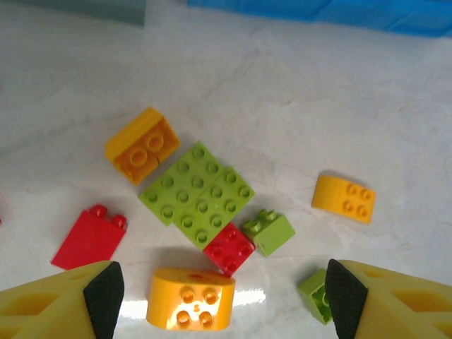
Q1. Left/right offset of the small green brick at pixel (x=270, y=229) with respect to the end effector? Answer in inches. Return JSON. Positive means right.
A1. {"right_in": 1.5}

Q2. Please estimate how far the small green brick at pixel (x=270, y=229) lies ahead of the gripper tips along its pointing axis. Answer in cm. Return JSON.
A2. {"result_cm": 10.4}

